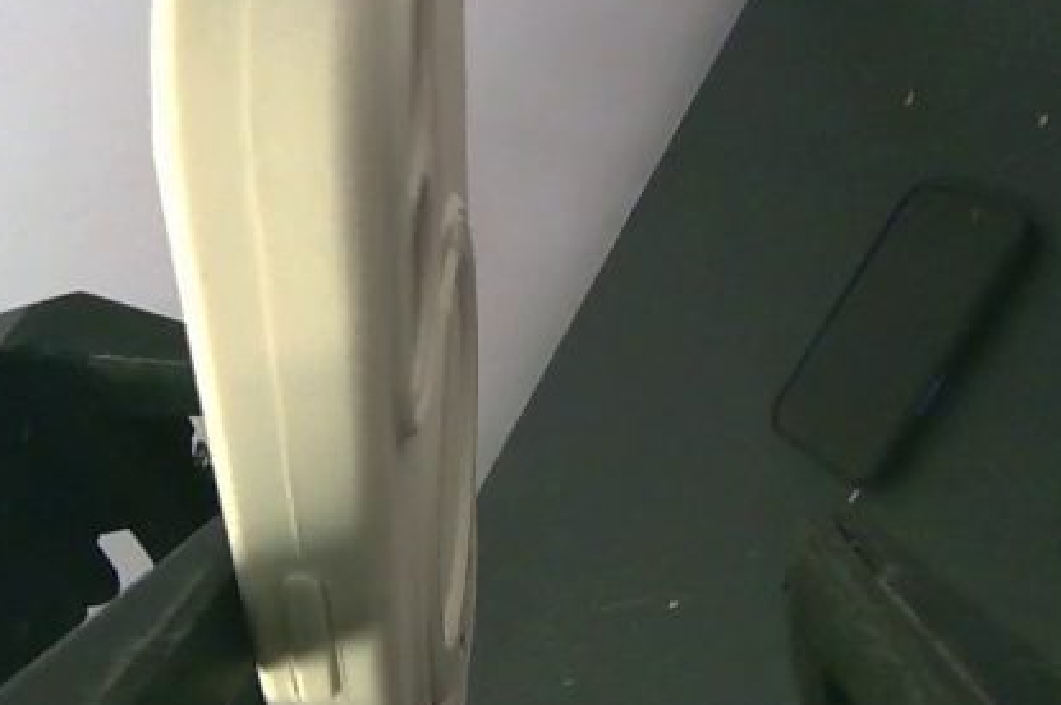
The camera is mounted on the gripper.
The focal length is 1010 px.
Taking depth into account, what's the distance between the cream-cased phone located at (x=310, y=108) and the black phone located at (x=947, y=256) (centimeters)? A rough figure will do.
47 centimeters
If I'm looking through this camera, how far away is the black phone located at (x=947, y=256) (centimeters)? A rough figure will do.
48 centimeters
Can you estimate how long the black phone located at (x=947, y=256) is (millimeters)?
149 millimeters
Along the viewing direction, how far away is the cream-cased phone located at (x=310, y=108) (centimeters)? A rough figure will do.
6 centimeters
